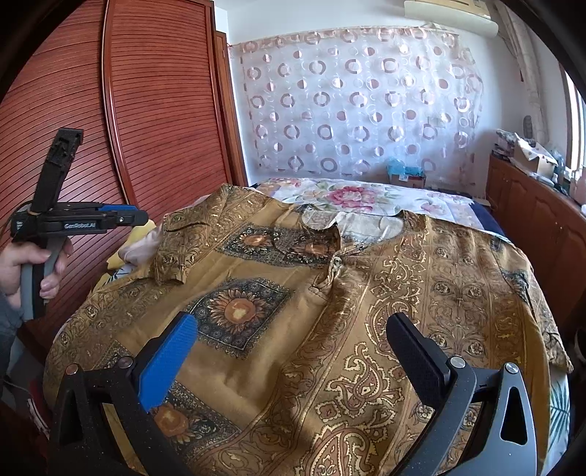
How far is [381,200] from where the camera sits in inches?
43.30

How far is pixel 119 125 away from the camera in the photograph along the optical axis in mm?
689

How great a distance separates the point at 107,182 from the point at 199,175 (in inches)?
21.68

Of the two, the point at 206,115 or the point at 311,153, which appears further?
the point at 311,153

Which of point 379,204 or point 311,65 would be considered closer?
point 379,204

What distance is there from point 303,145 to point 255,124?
0.555 meters

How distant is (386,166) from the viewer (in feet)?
5.700

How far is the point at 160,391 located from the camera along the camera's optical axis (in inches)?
2.73

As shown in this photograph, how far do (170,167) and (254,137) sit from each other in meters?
1.349

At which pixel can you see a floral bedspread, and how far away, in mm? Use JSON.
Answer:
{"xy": [366, 194], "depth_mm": 1168}

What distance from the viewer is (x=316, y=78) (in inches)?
60.56

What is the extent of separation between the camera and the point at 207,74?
1.014 metres

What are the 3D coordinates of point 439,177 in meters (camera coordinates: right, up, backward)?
(1.233, 0.649, -1.547)

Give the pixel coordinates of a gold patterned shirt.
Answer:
[311,293]

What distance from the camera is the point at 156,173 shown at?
942 millimetres

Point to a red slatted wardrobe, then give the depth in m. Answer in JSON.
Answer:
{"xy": [147, 110], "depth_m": 0.783}

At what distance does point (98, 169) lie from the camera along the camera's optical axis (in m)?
0.678

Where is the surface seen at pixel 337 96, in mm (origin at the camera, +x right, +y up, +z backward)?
(395, 1330, -1578)

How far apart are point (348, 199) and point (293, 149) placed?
3.855 ft

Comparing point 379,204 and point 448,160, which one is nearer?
point 379,204
